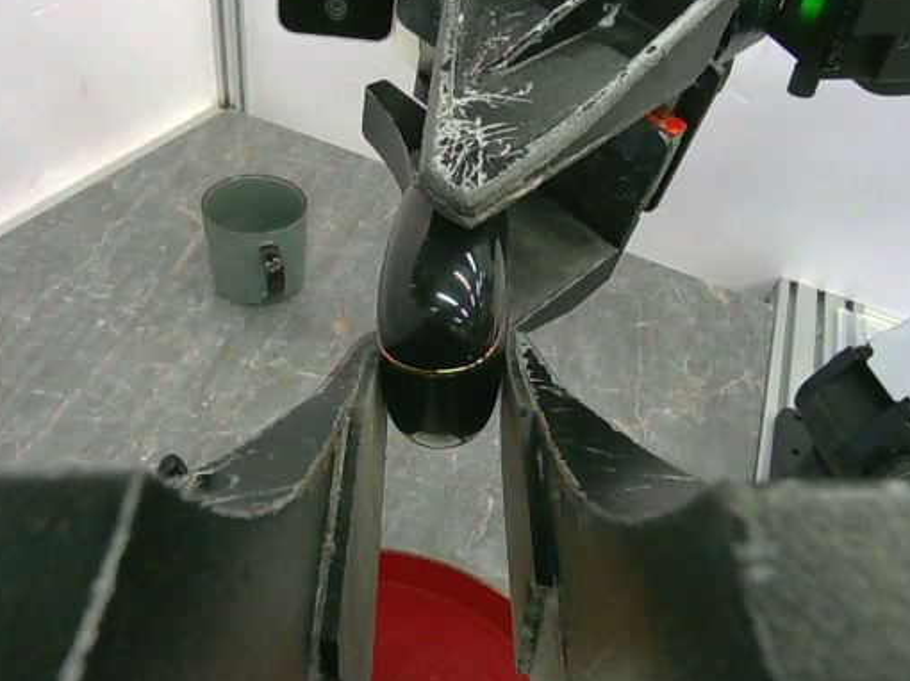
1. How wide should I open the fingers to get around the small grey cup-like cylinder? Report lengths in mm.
~81mm.
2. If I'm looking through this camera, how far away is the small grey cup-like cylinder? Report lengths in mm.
~631mm.
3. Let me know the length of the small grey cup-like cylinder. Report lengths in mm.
~116mm.
